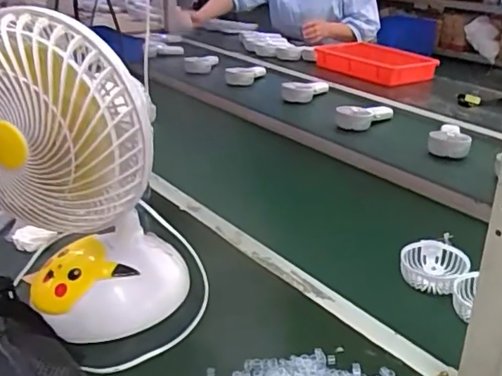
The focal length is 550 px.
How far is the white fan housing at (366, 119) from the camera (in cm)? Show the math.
Opposite edges: (335, 116), (392, 117)
Actual span ≈ 14.4 cm
Span in the image = √((392 − 335)² + (117 − 116)²) = 57 px
Distance = focal length × actual span / span in the image = 550 × 14.4 / 57 = 138.9 cm
